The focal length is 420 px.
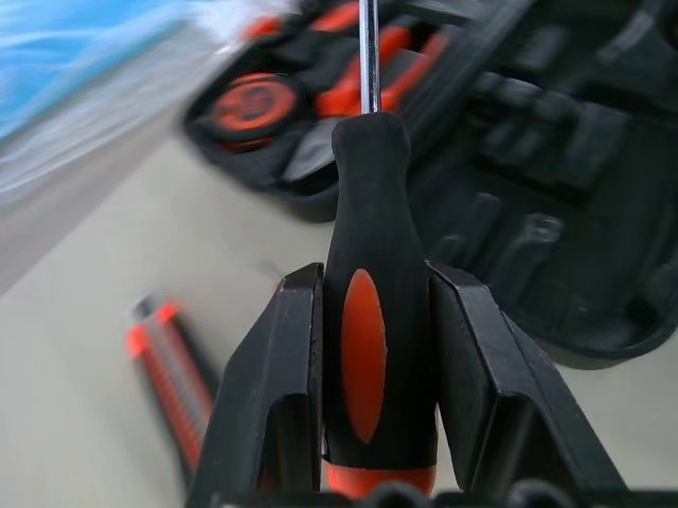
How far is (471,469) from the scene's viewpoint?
0.063 m

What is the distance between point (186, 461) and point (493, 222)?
0.552 ft

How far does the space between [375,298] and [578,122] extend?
18.4 centimetres

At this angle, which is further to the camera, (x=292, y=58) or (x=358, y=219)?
(x=292, y=58)

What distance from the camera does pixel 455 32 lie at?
25.3 centimetres

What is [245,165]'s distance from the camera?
0.232 meters

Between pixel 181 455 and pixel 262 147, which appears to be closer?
pixel 181 455

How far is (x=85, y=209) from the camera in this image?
0.928 ft

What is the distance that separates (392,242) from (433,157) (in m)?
0.148

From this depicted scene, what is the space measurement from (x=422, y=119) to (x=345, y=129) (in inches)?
5.30

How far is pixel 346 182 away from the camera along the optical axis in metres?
0.092

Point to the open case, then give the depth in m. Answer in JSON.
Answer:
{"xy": [551, 201], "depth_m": 0.198}

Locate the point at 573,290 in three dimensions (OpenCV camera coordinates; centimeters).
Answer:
(9.8, 1.4, 17.1)

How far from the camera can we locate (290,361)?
0.198ft

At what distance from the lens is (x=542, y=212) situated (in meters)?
0.193

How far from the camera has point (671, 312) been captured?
150 millimetres

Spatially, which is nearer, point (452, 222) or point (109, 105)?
point (452, 222)

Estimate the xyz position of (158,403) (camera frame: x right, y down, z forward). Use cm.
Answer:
(-8.2, 6.8, 19.0)
